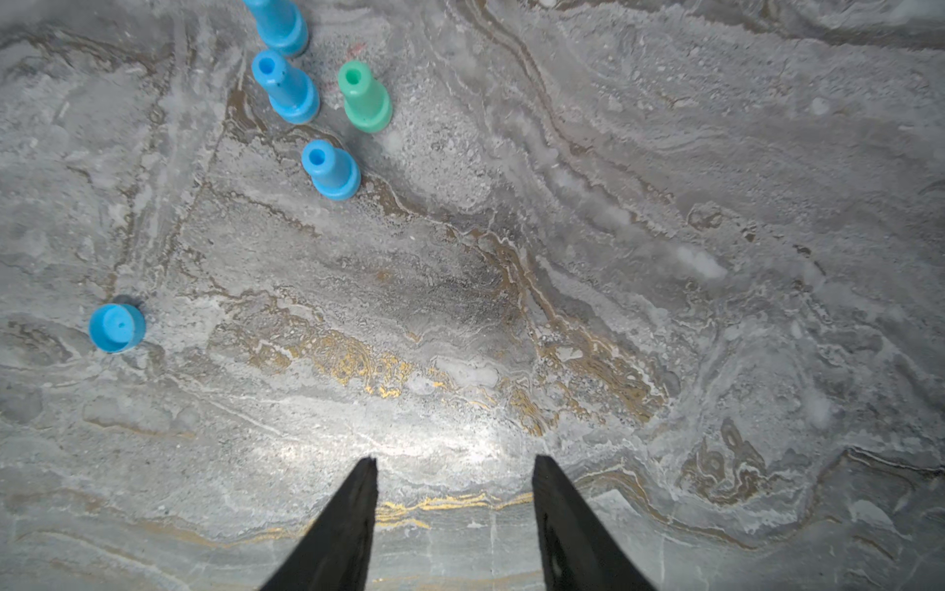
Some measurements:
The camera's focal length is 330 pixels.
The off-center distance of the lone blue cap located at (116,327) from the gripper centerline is 20.5 centimetres to the left.
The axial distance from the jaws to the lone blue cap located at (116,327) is 10.2 centimetres.
